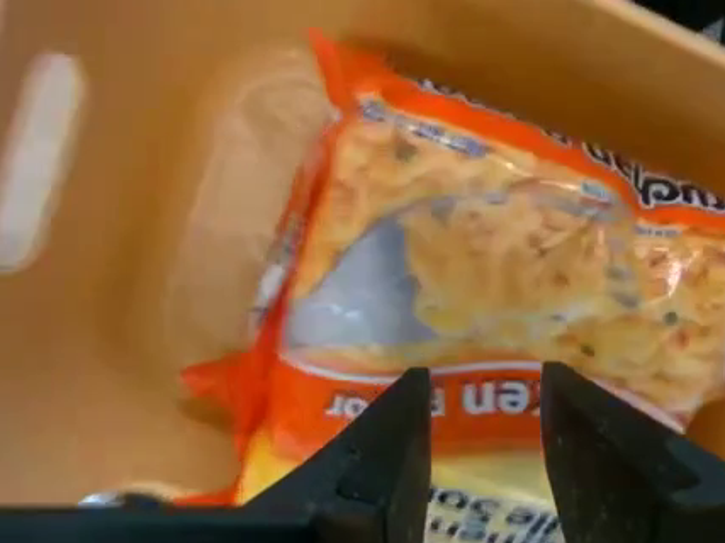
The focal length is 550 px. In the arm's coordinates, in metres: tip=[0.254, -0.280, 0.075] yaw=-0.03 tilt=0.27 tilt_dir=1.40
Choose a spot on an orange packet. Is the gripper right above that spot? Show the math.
Orange packet: at (567, 323)
Where the gripper would land: (476, 381)
Offset right in the picture ≈ 0.021 m
Offset up in the picture ≈ 0.014 m
Picture right, in the arm's axes = (cos(yaw), sin(yaw)) = (cos(-0.03), sin(-0.03)) = (1.000, -0.030)
Picture up, in the arm's axes = (-sin(yaw), cos(yaw)) = (0.030, 1.000)
Move = offset right · picture right + offset up · picture up = 0.021 · (1.000, -0.030) + 0.014 · (0.030, 1.000) = (0.021, 0.013) m
Goal = tip + move = (0.254, -0.280) + (0.021, 0.013) = (0.275, -0.267) m
Length of the move = √(0.021² + 0.013²) = 0.025 m
Lined up (within 0.02 m)? 0.025 ≥ 0.02, so no
